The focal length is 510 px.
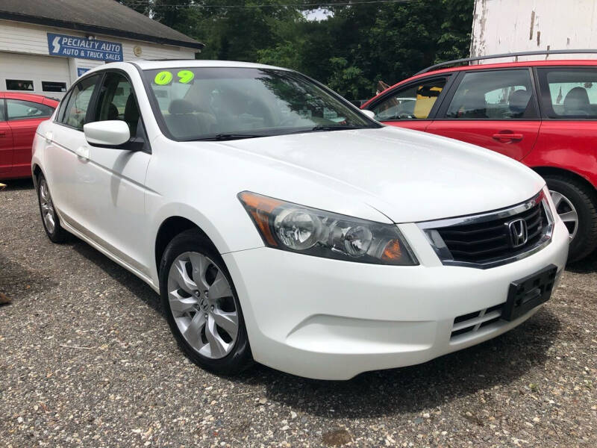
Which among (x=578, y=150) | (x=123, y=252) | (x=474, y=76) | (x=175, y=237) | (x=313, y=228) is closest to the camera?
(x=313, y=228)

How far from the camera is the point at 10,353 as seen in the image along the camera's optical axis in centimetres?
283

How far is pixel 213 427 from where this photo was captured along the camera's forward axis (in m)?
2.18

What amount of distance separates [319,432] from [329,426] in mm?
57

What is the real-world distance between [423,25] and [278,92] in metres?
29.8

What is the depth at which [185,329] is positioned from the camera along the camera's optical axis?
262cm

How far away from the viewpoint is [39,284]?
380 cm

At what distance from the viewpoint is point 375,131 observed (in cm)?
336

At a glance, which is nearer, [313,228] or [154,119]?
[313,228]

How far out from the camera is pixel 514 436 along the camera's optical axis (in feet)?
6.83

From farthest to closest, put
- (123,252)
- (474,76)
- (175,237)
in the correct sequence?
(474,76)
(123,252)
(175,237)

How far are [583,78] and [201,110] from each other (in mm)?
2859

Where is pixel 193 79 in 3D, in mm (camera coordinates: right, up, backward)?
(-657, 905, -3225)

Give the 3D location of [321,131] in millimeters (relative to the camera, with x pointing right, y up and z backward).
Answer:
(139, 563, -3143)

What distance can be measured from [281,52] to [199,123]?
141 feet

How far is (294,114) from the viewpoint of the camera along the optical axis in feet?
10.8

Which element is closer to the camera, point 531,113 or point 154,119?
point 154,119

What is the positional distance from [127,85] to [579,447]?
307 centimetres

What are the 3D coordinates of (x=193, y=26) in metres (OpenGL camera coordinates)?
(-9.76, 18.38, -47.91)

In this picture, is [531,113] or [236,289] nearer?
[236,289]

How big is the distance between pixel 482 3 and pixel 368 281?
6.82m

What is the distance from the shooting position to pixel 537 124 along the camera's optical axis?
3932mm

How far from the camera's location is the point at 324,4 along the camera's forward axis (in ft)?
120
